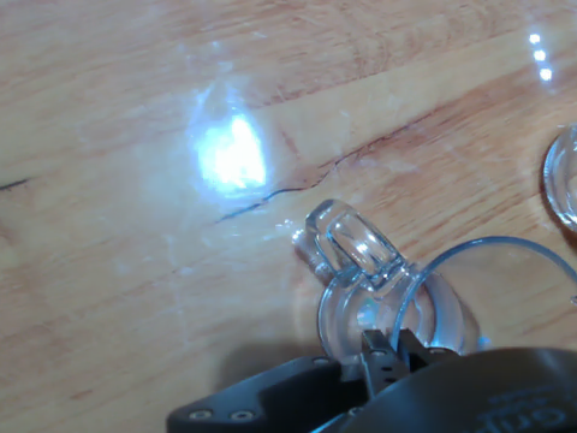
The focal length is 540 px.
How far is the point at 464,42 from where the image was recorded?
1.136 ft

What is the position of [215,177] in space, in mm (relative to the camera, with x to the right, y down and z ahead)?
(-44, -24, 328)

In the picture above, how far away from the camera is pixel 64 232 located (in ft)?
1.044

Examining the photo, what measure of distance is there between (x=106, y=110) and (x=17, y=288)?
0.114 m

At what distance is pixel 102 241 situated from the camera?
320 millimetres

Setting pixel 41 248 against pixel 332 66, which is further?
pixel 332 66

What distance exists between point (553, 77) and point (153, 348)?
302 mm

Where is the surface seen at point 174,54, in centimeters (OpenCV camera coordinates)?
(-6.8, -9.7, 33.0)

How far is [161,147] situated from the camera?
1.070ft

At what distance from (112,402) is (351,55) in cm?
25.2

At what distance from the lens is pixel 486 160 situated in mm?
344

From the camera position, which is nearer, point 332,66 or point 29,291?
point 29,291

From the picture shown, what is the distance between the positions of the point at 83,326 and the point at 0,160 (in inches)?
4.20

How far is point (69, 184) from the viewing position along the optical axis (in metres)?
0.320

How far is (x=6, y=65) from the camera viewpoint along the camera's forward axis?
0.321m

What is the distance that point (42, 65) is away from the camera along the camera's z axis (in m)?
0.323

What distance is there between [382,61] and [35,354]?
27.0cm

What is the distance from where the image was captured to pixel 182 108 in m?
0.328

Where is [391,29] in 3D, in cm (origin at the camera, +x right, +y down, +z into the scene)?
(6.5, -11.8, 34.2)

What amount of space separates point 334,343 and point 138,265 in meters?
0.124
